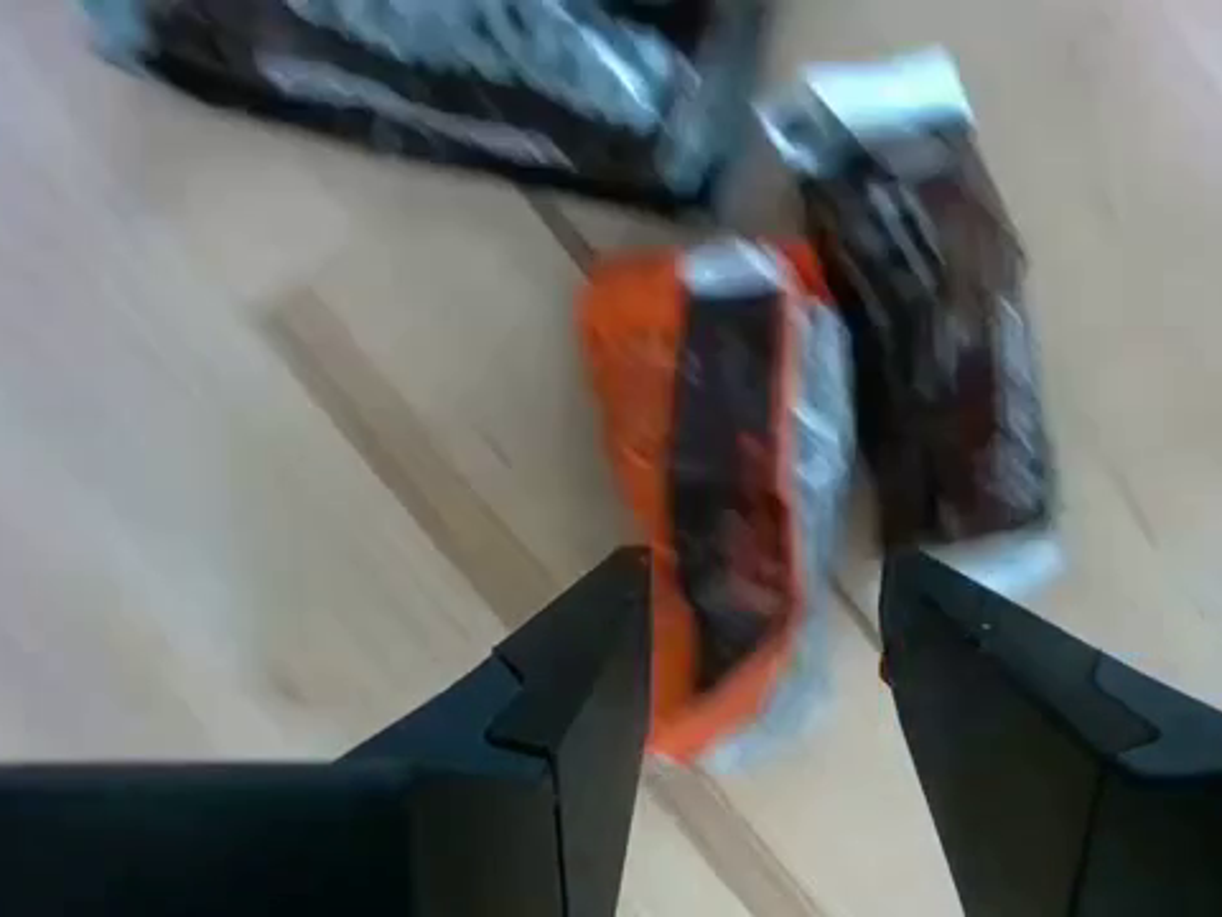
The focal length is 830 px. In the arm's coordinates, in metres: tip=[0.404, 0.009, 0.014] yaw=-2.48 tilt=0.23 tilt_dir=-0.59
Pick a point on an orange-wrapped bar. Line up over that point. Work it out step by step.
Orange-wrapped bar: at (721, 533)
Going straight down, the gripper lands at: (790, 595)
Offset right in the picture ≈ -0.009 m
Offset up in the picture ≈ 0.008 m
Picture right, in the arm's axes = (cos(yaw), sin(yaw)) = (cos(-2.48), sin(-2.48)) = (-0.789, -0.614)
Picture up, in the arm's axes = (-sin(yaw), cos(yaw)) = (0.614, -0.789)
Move = offset right * picture right + offset up * picture up = -0.009 * (-0.789, -0.614) + 0.008 * (0.614, -0.789) = (0.012, -0.001) m
Goal = tip + move = (0.404, 0.009) + (0.012, -0.001) = (0.416, 0.008) m
Length of the move = sqrt(0.012^2 + (-0.001)^2) = 0.012 m
Lined up before moving (within 0.02 m)? 0.012 < 0.02, so yes
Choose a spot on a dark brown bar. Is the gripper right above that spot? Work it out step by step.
Dark brown bar: at (930, 357)
Going straight down, the gripper lands at: (790, 595)
Offset right in the picture ≈ 0.018 m
Offset up in the picture ≈ 0.031 m
Picture right, in the arm's axes = (cos(yaw), sin(yaw)) = (cos(-2.48), sin(-2.48)) = (-0.789, -0.614)
Picture up, in the arm's axes = (-sin(yaw), cos(yaw)) = (0.614, -0.789)
Move = offset right * picture right + offset up * picture up = 0.018 * (-0.789, -0.614) + 0.031 * (0.614, -0.789) = (0.005, -0.036) m
Goal = tip + move = (0.404, 0.009) + (0.005, -0.036) = (0.409, -0.027) m
Length of the move = sqrt(0.005^2 + (-0.036)^2) = 0.036 m
Lined up (within 0.02 m)? 0.036 >= 0.02, so no
